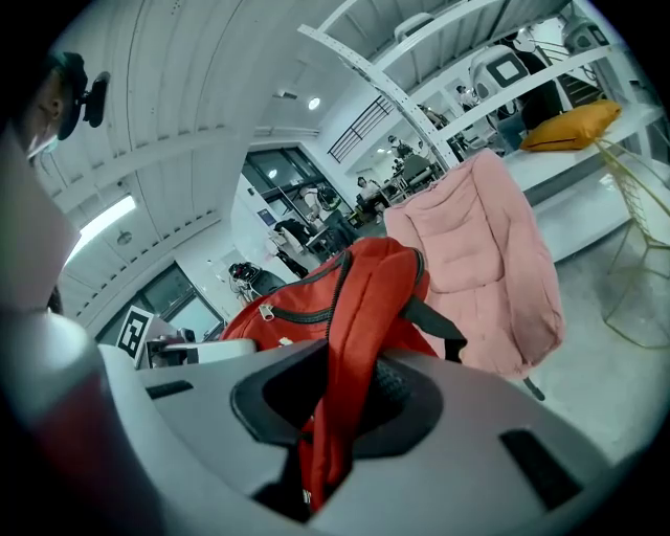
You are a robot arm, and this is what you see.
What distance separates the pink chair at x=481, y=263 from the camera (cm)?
48.9

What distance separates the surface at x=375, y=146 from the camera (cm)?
400.4

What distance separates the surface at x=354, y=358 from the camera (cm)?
8.7

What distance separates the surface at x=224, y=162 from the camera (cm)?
163.8

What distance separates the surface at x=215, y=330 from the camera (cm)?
209.3

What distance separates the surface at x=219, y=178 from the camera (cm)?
183.3

